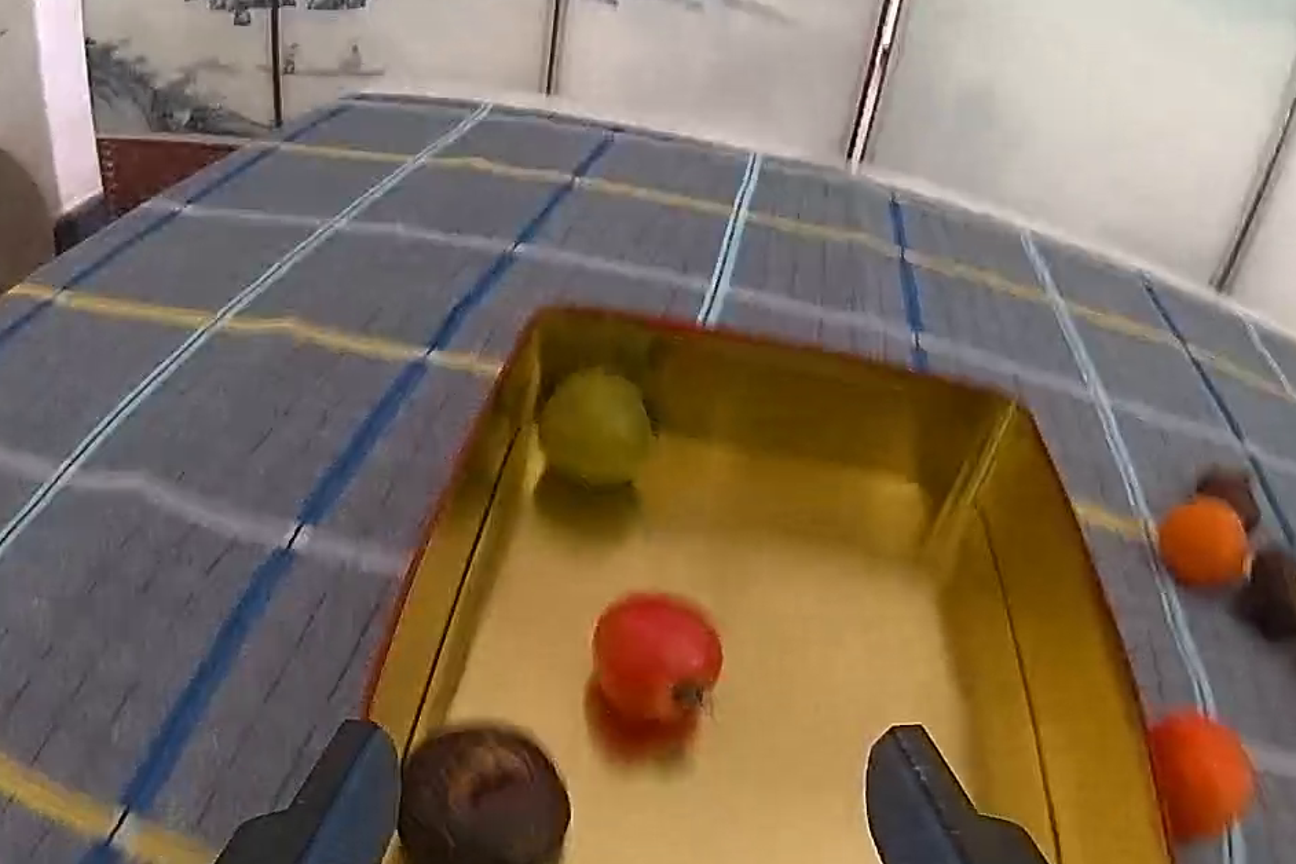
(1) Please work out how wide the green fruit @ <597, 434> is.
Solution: 4 centimeters.
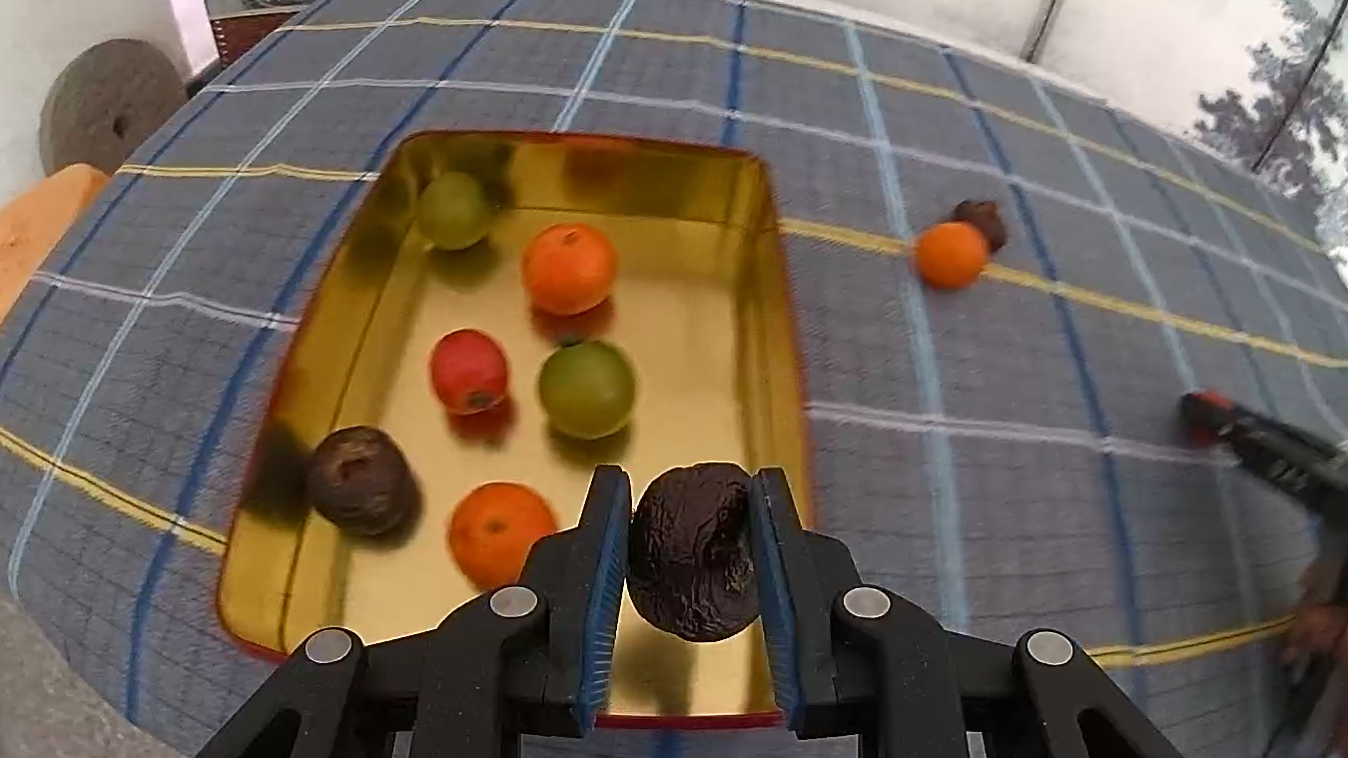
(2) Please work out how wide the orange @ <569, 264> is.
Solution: 4 centimeters.
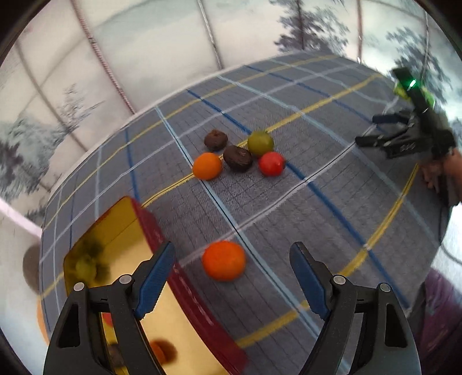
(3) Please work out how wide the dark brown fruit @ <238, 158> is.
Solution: 4 centimeters.
